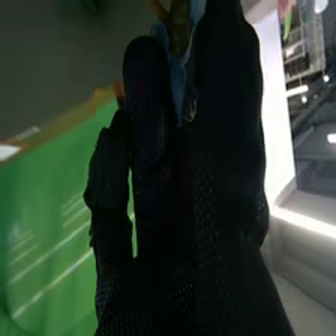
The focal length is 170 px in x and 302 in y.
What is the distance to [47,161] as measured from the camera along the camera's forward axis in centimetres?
106.8

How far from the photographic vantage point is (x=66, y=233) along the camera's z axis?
113.6 cm

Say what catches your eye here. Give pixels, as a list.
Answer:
- blue flower [179, 78]

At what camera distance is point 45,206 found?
42.41 inches

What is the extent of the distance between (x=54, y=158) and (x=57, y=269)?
418 millimetres

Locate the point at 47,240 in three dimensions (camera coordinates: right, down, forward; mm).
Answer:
(-793, 270, 1087)

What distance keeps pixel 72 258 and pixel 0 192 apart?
0.451 m

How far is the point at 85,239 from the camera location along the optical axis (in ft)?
3.899

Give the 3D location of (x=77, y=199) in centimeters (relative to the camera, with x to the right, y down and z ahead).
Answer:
(-63.4, 13.0, 115.7)

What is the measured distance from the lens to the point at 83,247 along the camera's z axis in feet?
3.877

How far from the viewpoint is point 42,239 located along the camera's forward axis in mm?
1076

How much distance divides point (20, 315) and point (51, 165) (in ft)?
1.795

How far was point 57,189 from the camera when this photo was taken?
1103mm

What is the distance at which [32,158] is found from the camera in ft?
3.385

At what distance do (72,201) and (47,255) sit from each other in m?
0.242
